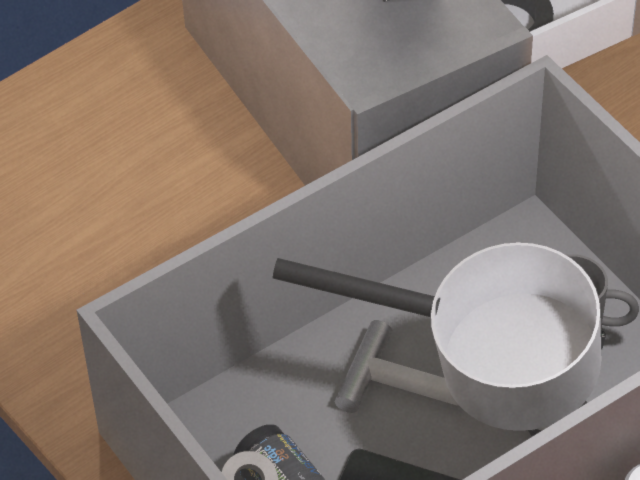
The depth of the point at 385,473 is 2.37 meters.
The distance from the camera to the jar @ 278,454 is 2.32 meters.
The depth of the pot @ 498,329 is 2.36 meters.
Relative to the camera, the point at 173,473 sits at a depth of 2.23 meters.
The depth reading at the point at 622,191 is 2.43 meters.
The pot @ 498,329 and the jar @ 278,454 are 0.27 meters apart.
